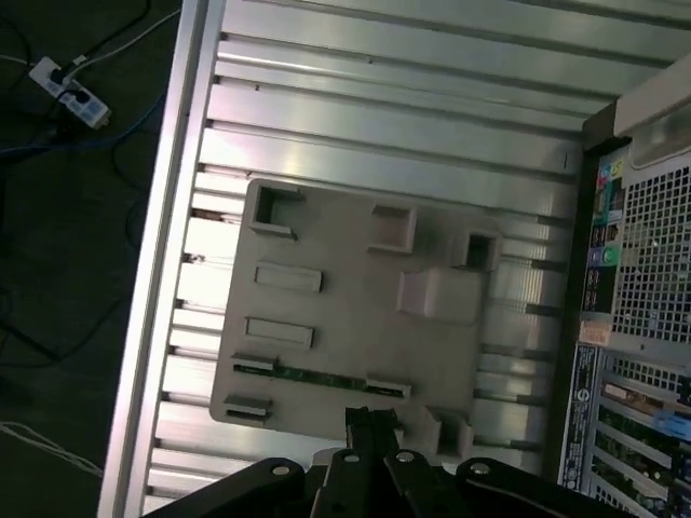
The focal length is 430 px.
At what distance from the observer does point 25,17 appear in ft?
3.967

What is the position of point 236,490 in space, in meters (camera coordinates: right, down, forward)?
(-0.025, 0.052, 0.098)

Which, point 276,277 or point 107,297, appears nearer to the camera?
point 276,277

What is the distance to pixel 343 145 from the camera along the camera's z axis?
0.377m

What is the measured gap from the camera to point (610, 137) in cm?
32.7

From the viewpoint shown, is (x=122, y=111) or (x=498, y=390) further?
(x=122, y=111)

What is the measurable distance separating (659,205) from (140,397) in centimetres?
42.7

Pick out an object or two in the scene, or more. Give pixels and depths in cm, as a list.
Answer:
- fixture plate [346, 325]: 36.0 cm

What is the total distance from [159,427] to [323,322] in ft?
0.547

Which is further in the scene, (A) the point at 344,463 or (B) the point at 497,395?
(B) the point at 497,395

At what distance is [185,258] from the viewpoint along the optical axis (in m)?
0.371

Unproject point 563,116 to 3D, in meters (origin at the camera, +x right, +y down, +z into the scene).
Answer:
(0.195, -0.133, 0.380)

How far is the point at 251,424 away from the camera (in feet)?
1.104

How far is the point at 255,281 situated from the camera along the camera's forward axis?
1.144 ft

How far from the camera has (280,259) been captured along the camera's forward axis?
360 millimetres

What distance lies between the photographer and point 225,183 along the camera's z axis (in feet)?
1.213

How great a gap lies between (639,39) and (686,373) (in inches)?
12.12

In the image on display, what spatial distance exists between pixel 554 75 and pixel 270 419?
0.392 m
